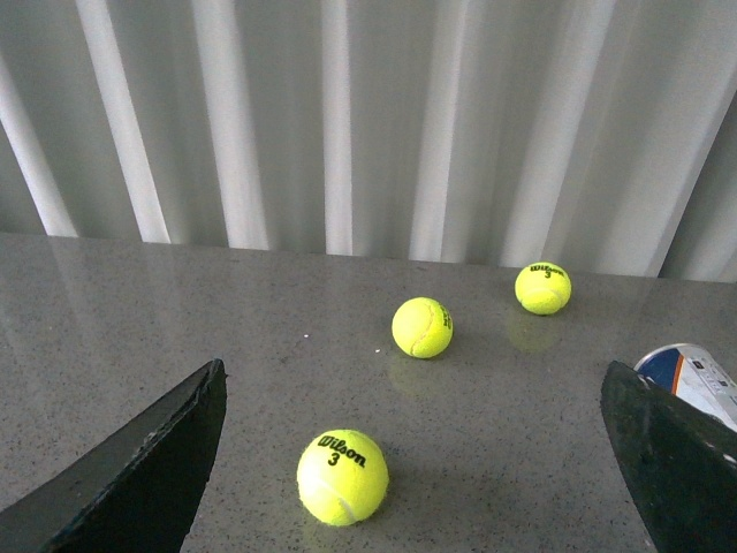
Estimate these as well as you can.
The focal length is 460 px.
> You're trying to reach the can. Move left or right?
Right!
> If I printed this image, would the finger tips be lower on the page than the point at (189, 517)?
No.
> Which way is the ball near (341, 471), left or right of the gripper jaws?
Looks like left.
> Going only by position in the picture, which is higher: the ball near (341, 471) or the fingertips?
In the picture, the fingertips appear higher than the ball near (341, 471).
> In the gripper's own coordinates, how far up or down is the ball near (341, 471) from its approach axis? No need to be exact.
I'd say 8 in down.
